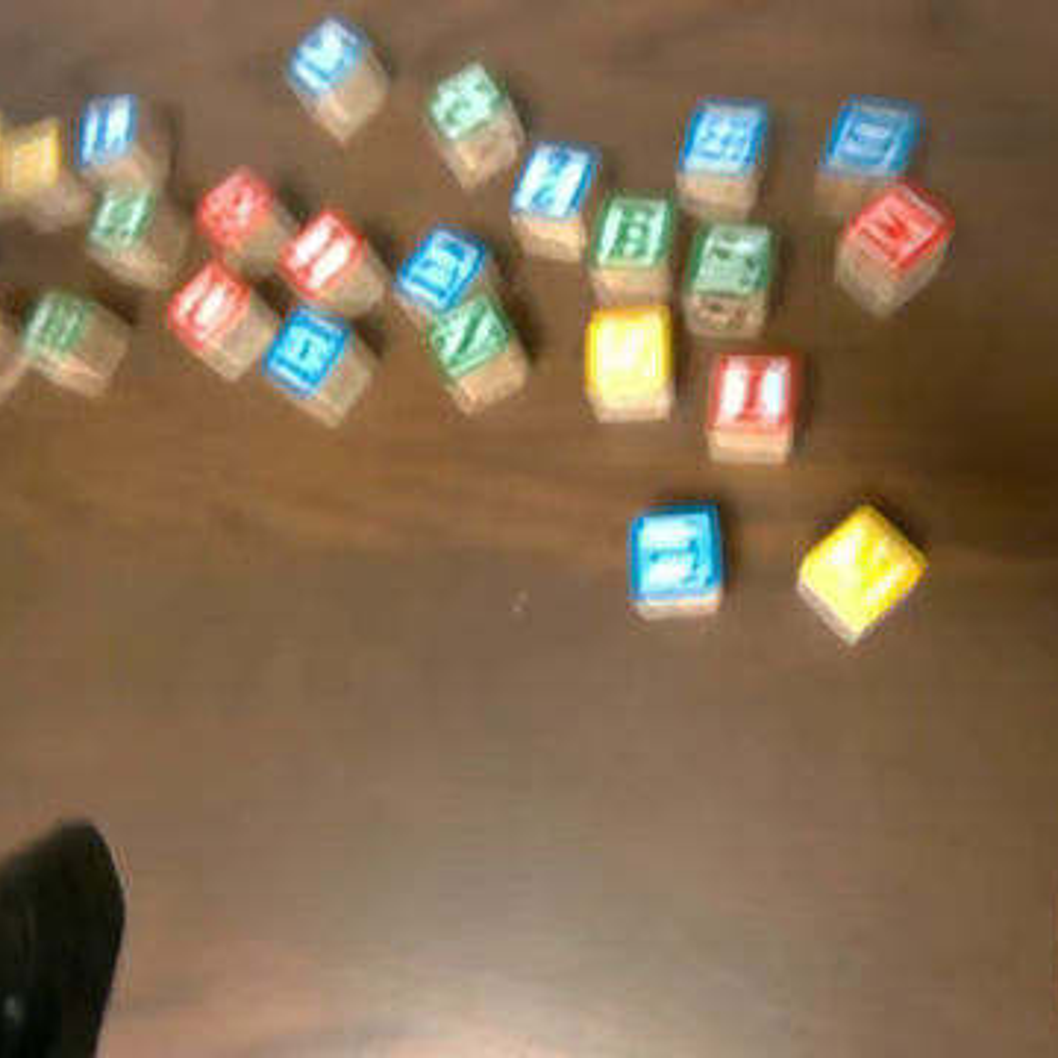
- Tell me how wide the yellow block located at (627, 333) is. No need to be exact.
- 0.03 m
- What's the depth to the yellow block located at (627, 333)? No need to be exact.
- 0.37 m
